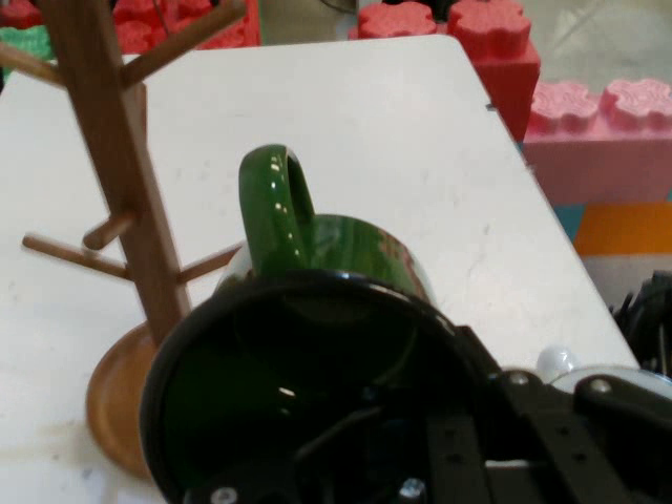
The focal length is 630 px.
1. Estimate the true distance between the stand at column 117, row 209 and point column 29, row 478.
Estimated: 24.1 centimetres.
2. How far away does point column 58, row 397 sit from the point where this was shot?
48.8 centimetres, roughly.
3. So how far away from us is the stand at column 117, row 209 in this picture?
Depth: 31.5 centimetres.
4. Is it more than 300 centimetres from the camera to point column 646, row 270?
No
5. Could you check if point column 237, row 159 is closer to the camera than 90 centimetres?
Yes
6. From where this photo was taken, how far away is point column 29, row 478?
Looks like 44.1 centimetres.
